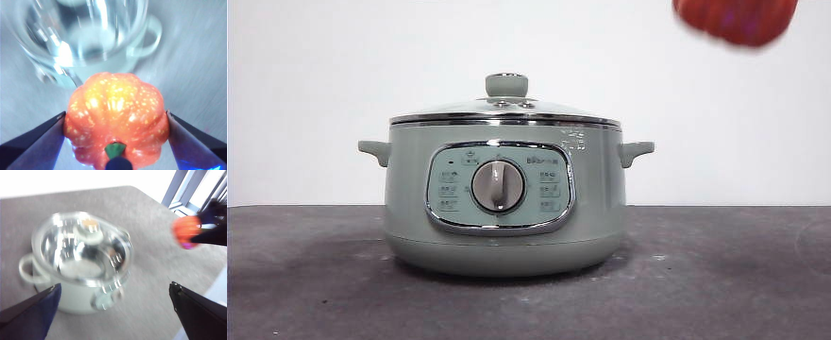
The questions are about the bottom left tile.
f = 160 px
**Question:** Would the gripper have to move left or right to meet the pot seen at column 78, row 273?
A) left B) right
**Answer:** A

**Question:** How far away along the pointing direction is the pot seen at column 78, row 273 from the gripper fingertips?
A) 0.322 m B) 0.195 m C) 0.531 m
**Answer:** A

